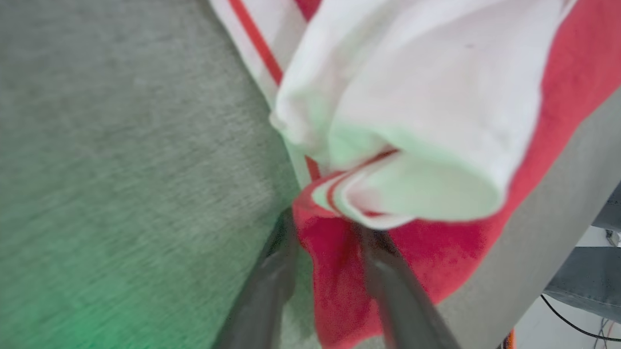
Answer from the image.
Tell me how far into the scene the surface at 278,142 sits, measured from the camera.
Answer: 93 mm.
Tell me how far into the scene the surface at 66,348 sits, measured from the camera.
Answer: 80 mm.
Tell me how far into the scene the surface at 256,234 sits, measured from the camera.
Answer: 94 mm.
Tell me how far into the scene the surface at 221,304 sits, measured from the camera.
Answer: 93 mm.
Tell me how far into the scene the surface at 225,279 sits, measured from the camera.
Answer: 93 mm.
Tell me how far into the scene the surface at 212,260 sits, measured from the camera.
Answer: 90 mm.
